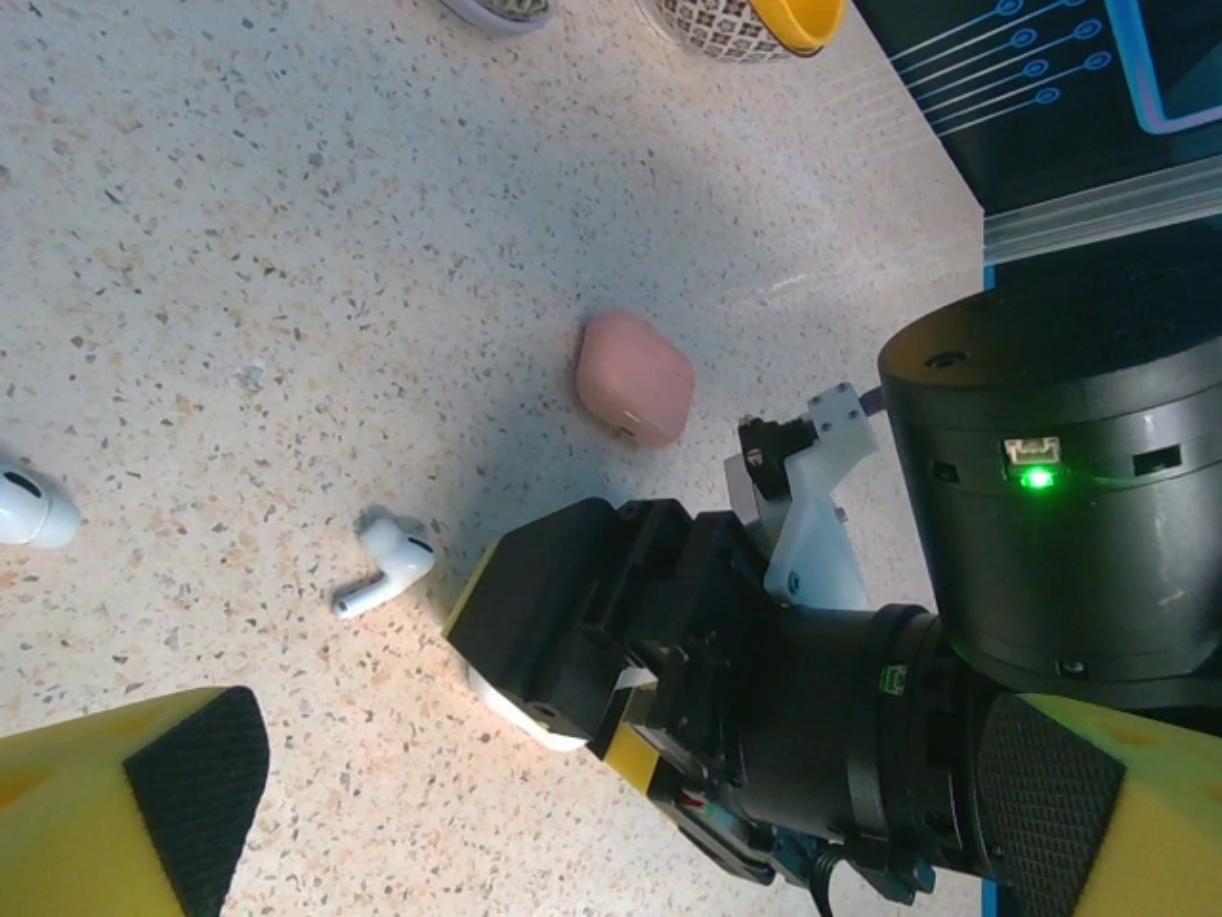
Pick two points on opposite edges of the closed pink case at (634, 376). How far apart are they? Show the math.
Physical span: about 4.4 cm
Edge pixels: (608, 429), (657, 331)
Apparent span = sqrt((657 - 608)^2 + (429 - 331)^2) = 110 px
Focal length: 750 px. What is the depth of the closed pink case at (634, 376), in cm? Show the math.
Depth = focal length * physical span / apparent span = 750 * 4.4 / 110 = 30.0 cm
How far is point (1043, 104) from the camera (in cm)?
62.4
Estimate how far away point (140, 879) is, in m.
0.07
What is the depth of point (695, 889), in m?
0.33
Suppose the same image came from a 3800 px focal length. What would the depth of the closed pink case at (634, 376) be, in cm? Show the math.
Depth = focal length * physical span / apparent span = 3800 * 4.4 / 110 = 152.0 cm
